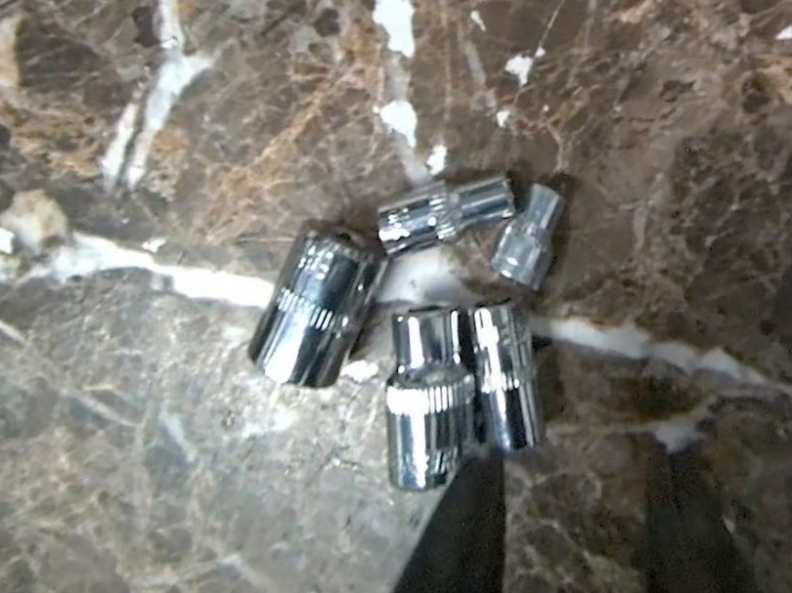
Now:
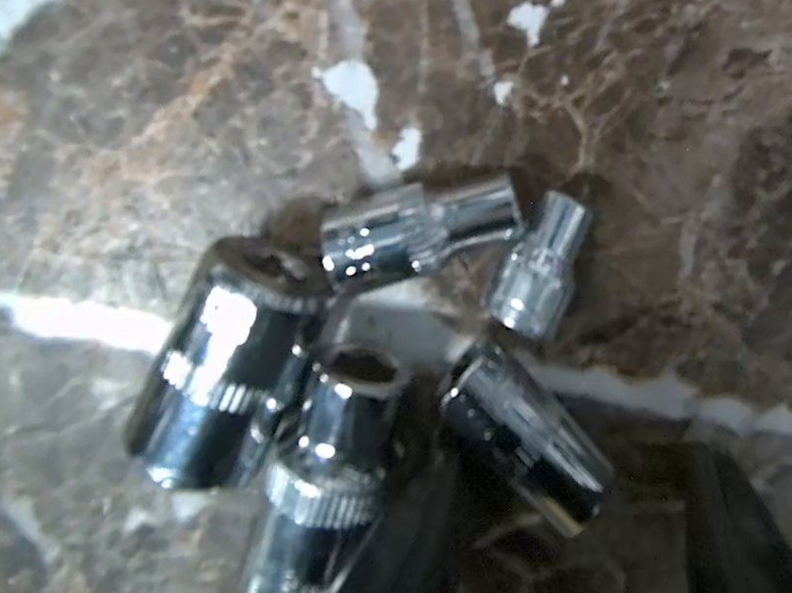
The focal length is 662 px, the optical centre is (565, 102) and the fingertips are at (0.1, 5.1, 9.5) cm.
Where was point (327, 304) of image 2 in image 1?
[381, 260]
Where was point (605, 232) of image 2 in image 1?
[578, 217]
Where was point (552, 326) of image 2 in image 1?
[538, 280]
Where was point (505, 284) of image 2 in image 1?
[503, 247]
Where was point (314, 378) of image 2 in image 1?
[374, 310]
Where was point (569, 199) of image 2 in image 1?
[550, 190]
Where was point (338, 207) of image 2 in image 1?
[389, 198]
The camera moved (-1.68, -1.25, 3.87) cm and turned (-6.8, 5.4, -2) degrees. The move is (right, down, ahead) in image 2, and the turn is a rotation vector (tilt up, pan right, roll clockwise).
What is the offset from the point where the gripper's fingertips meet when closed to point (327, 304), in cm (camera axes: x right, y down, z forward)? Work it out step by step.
In image 1: (381, 260)
Lens distortion: small
Corrected for the turn = (381, 260) rotated by (6.8, -5.4, 2) degrees = (312, 175)
Parallax in y = 175 − 304 = -129 px
Pixels from centre = 175 − 102 = 73 px
Depth = (focal length × move down − pixels from centre × move ahead) / parallax = (662 × (-1.25) − 73 × 3.87) / (-129) = (-827.5 − 282.51) / (-129) = -1110.01 / (-129) = 8.6 cm
Right of the camera = (x − centre x) × depth / focal length = (327 − 565) × 8.6 / 662 = -3.1 cm
Down from the camera = (y − centre y) × depth / focal length = (304 − 102) × 8.6 / 662 = 2.6 cm
From the fingertips = (right, down, depth) − fingertips = (-3.1, 2.6, 8.6) − (0.1, 5.1, 9.5) = (-3.2, -2.5, -0.9) cm
Between the fingers? no
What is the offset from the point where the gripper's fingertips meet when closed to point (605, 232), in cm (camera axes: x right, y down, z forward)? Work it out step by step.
In image 1: (578, 217)
Lens distortion: small
Corrected for the turn = (578, 217) rotated by (6.8, -5.4, 2) degrees = (513, 137)
Parallax in y = 137 − 232 = -95 px
Pixels from centre = 137 − 102 = 35 px
Depth = (focal length × move down − pixels from centre × move ahead) / parallax = (662 × (-1.25) − 35 × 3.87) / (-95) = (-827.5 − 135.45) / (-95) = -962.95 / (-95) = 10.1 cm
Right of the camera = (x − centre x) × depth / focal length = (605 − 565) × 10.1 / 662 = 0.6 cm
Down from the camera = (y − centre y) × depth / focal length = (232 − 102) × 10.1 / 662 = 2.0 cm
From the fingertips = (right, down, depth) − fingertips = (0.6, 2.0, 10.1) − (0.1, 5.1, 9.5) = (0.5, -3.1, 0.6) cm
Between the fingers? no
